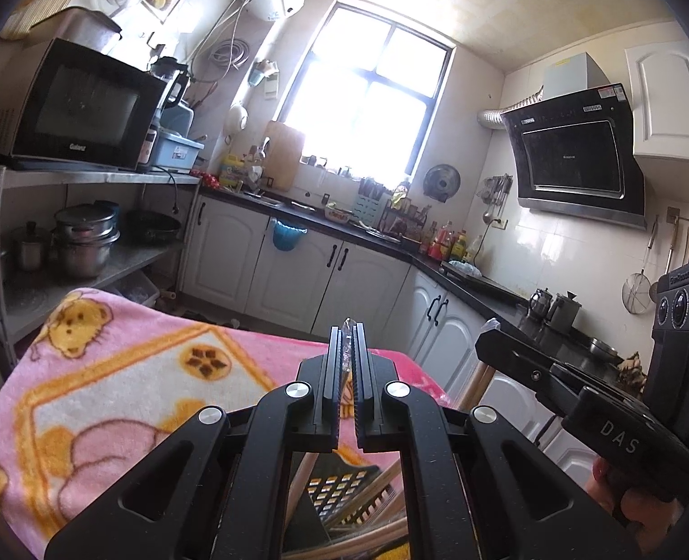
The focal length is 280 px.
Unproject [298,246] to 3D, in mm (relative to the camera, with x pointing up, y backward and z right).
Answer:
(176, -1435, -237)

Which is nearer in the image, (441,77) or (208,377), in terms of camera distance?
(208,377)

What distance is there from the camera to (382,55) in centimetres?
175.3

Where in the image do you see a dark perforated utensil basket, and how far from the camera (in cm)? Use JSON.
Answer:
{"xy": [343, 489], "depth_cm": 19.3}

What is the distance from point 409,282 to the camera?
1.508 meters

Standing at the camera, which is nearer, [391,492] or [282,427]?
[282,427]

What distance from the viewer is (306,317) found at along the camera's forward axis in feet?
5.172

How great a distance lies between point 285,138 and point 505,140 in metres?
1.681

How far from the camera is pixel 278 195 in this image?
1.837 meters

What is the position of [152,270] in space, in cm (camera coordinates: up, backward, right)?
(4.1, -124.9, -104.0)

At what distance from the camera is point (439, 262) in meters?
1.629

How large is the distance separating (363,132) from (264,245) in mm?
1200

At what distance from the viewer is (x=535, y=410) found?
1.751 feet

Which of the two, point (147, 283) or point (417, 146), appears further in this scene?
point (417, 146)

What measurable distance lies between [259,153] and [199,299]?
0.929 meters

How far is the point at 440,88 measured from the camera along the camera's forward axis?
1.834 m

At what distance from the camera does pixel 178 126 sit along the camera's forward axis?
1085mm

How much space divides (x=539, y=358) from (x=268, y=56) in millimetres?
2238
